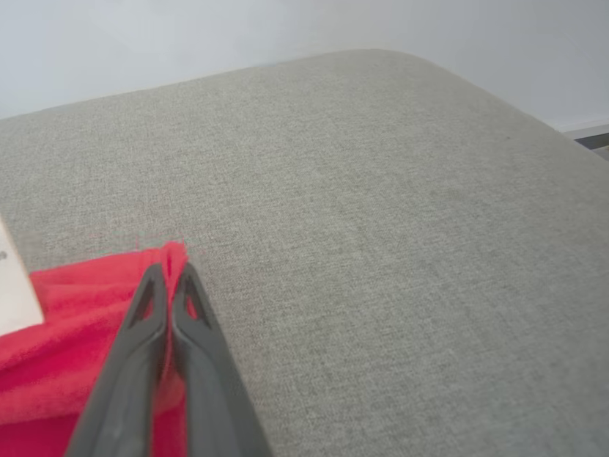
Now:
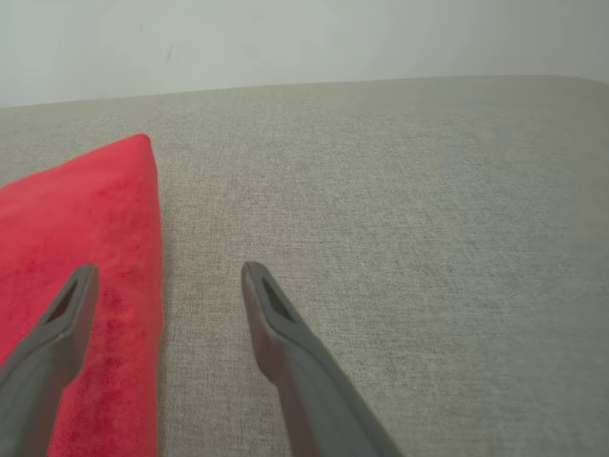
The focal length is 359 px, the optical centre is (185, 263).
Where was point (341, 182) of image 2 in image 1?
[76, 234]
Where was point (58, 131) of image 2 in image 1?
out of view
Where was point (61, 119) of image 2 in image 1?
out of view
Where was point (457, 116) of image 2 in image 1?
[222, 124]
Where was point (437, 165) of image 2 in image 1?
[180, 193]
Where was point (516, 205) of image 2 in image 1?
[247, 230]
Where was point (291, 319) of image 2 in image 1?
on the gripper
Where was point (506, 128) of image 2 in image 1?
[266, 131]
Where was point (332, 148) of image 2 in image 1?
[81, 189]
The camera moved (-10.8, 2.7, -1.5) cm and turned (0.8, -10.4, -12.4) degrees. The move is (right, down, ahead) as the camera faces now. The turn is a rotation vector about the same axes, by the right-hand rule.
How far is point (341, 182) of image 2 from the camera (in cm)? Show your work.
Match in image 1: (76, 234)
Lens distortion: small
Corrected for the turn = (76, 234) rotated by (-0.8, 10.4, 12.4) degrees = (152, 225)
Shift in x = 152 - 341 = -189 px
Pixels from centre = 152 - 185 = -33 px
Depth = (focal length · move right - pixels from centre · move ahead) / shift = (359 · (-10.8) - (-33) · (-1.5)) / (-189) = (-3877.2 - 49.5) / (-189) = -3926.7 / (-189) = 20.8 cm
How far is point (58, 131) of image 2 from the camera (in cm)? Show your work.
Match in image 1: out of view, so can't triangulate
Depth ≈ 30.5 cm
